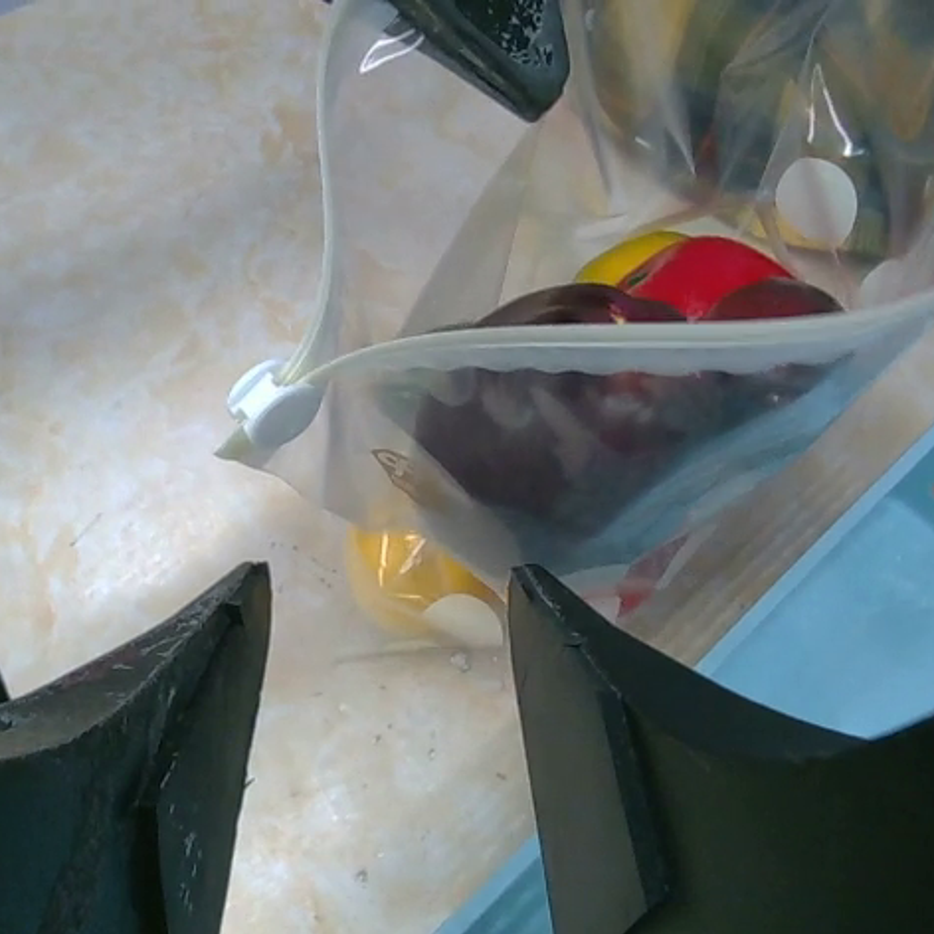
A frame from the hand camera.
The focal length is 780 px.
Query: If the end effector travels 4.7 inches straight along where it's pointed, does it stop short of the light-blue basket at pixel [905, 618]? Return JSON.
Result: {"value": false}
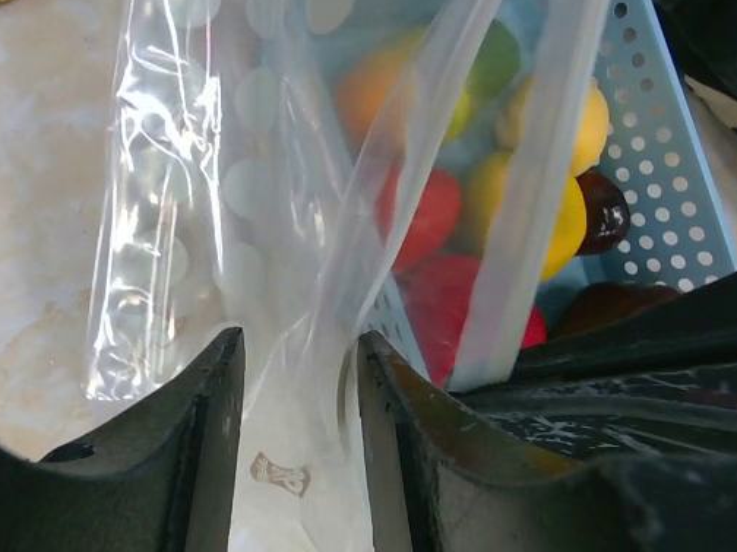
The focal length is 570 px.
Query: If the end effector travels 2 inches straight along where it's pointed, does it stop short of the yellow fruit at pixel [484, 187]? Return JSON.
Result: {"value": true}
